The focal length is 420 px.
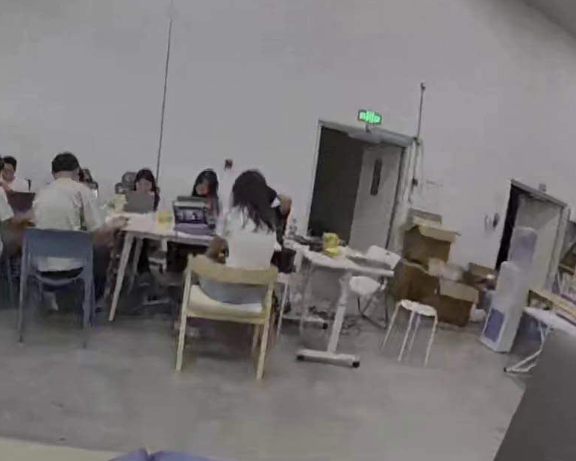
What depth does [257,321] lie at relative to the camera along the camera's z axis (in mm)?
2625

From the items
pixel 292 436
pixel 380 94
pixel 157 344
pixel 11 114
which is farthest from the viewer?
pixel 380 94

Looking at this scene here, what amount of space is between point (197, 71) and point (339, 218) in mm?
3236

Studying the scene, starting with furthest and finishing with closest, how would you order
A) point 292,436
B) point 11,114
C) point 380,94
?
point 380,94
point 11,114
point 292,436

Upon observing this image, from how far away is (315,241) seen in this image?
12.243 ft

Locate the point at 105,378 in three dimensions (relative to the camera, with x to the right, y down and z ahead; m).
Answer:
(-1.029, 0.846, 2.163)

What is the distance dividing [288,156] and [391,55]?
7.553 feet

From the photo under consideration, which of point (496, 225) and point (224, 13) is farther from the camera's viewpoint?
point (496, 225)

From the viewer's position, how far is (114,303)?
3069mm

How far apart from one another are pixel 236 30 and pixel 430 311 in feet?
13.71

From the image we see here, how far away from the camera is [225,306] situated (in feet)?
8.40

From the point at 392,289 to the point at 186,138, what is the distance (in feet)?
11.46

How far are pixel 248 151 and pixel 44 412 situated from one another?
452.4cm

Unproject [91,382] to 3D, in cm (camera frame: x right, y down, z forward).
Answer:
(-108.5, 84.7, 208.3)

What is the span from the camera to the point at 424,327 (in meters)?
4.82

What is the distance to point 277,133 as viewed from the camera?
228.33 inches

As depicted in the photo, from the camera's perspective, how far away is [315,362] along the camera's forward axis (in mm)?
3096

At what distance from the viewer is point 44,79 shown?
4.72 metres

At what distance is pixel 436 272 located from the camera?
544.8cm

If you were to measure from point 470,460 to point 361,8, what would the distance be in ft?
19.18

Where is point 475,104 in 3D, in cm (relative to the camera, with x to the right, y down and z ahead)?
(320.6, -215.8, 672.6)

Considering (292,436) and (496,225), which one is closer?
(292,436)

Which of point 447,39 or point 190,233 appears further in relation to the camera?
point 447,39
